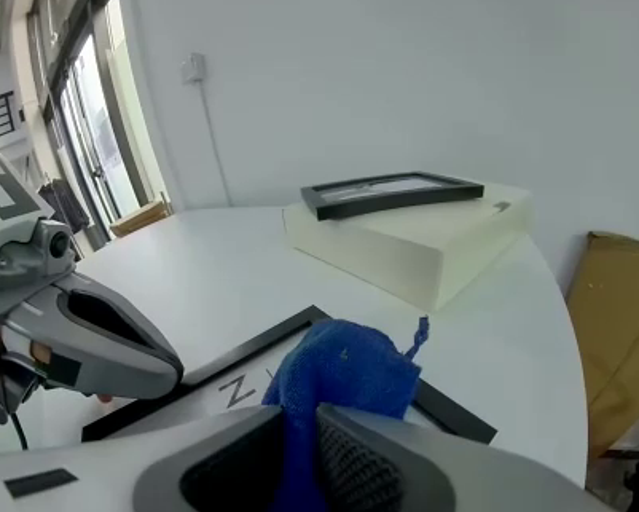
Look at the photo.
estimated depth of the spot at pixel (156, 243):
55 cm
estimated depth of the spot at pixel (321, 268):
28 cm
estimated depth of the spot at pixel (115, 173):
168 cm
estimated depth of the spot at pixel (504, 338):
15 cm
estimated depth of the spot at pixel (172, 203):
97 cm
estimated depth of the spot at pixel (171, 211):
100 cm
